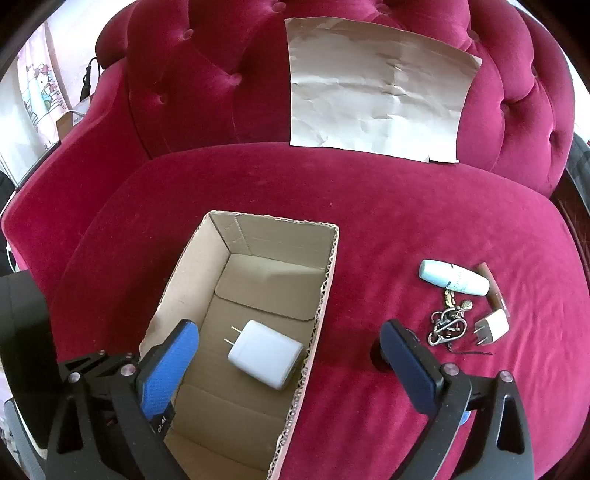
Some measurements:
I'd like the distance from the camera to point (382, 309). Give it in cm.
~20 cm
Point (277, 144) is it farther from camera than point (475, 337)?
Yes
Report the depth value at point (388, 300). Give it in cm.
~21 cm
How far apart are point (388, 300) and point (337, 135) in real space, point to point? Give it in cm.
~28 cm
